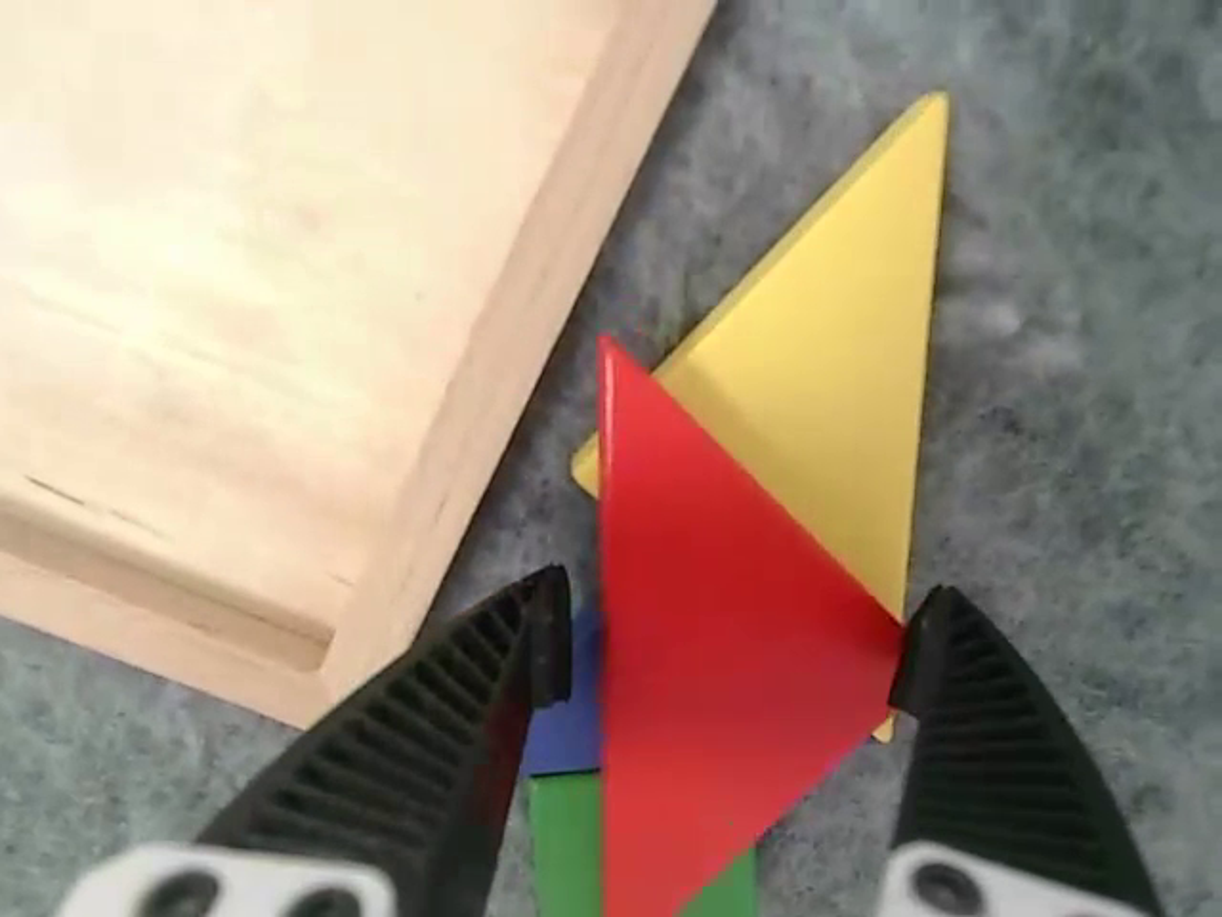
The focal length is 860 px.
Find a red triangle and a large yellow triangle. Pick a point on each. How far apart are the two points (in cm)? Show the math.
Red triangle: pixel (753, 658), depth ≈ 12.3 cm
Large yellow triangle: pixel (804, 371), depth ≈ 12.1 cm
Difference across the image ≈ 4.1 cm
Depth difference = 12.3 - 12.1 = 0.2 cm
Total distance = sqrt(difference across the image^2 + depth difference^2) = sqrt(4.1^2 + 0.2^2) = 4.1 cm
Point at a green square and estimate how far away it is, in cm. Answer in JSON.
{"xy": [566, 801], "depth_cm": 13.8}
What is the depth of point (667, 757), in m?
0.128
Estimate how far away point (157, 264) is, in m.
0.119
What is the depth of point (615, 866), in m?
0.135
